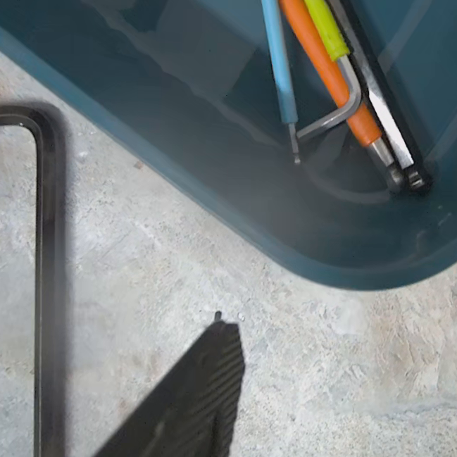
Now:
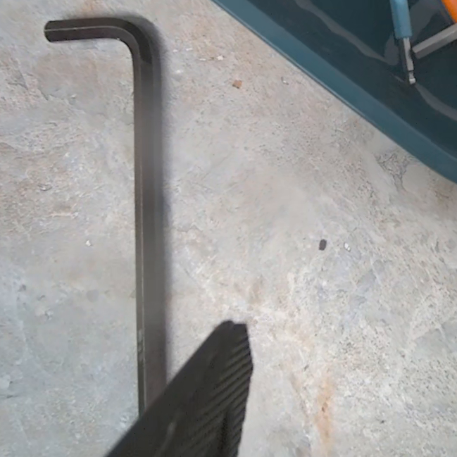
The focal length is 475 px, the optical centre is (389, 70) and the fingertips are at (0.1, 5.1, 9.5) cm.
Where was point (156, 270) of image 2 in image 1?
[54, 347]
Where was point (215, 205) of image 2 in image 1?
[115, 281]
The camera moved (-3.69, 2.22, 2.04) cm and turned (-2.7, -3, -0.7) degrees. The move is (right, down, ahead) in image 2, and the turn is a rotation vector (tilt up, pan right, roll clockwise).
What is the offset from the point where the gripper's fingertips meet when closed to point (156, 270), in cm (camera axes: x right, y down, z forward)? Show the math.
In image 1: (54, 347)
Lens distortion: small
Corrected for the turn = (54, 347) rotated by (2.7, 3, 0.7) degrees = (95, 305)
Disparity in x = 95 - 156 = -61 px
Pixels from centre = 95 - 389 = -294 px
Depth = (focal length * move right - pixels from centre * move ahead) / disparity = (475 * (-3.69) - (-294) * 2.04) / (-61) = (-1752.75 - (-599.76)) / (-61) = -1152.99 / (-61) = 18.9 cm
Right of the camera ≈ -9.3 cm
Down from the camera ≈ 7.4 cm
Offset = (right, down, depth) - fingertips = (-9.3, 7.4, 18.9) - (0.1, 5.1, 9.5) = (-9.4, 2.3, 9.4) cm
Between the fingers? no
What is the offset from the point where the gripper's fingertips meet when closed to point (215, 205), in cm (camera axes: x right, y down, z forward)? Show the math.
In image 1: (115, 281)
Lens distortion: small
Corrected for the turn = (115, 281) rotated by (2.7, 3, 0.7) degrees = (150, 246)
Disparity in x = 150 - 215 = -65 px
Pixels from centre = 150 - 389 = -239 px
Depth = (focal length * move right - pixels from centre * move ahead) / disparity = (475 * (-3.69) - (-239) * 2.04) / (-65) = (-1752.75 - (-487.56)) / (-65) = -1265.19 / (-65) = 19.5 cm
Right of the camera ≈ -7.1 cm
Down from the camera ≈ 5.1 cm
Offset = (right, down, depth) - fingertips = (-7.1, 5.1, 19.5) - (0.1, 5.1, 9.5) = (-7.2, 0.0, 10.0) cm
Between the fingers? no
